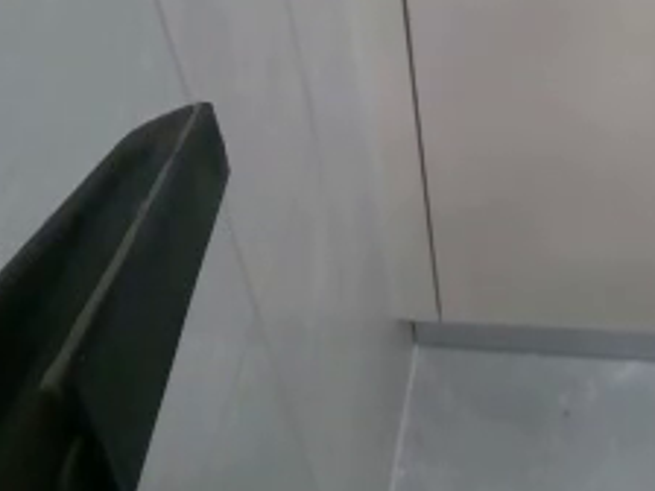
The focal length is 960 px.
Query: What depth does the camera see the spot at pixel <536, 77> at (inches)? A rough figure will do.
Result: Around 21 in.
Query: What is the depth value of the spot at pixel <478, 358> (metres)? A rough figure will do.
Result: Somewhere near 0.84 m.
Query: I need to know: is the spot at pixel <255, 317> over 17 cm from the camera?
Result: yep
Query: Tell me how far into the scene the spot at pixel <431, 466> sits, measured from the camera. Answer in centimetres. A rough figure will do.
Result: 78 cm, roughly.
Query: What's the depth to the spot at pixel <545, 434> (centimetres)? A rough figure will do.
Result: The depth is 78 cm.
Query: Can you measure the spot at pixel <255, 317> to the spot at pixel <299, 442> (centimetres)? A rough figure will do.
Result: ~11 cm
